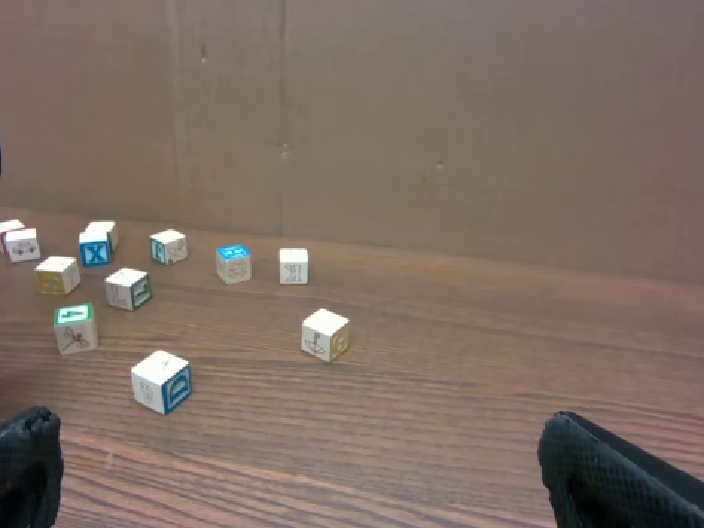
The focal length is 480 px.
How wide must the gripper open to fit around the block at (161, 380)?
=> 4.5 centimeters
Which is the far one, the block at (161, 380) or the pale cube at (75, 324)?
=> The pale cube
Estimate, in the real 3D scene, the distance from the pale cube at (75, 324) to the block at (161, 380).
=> 11.4 centimeters
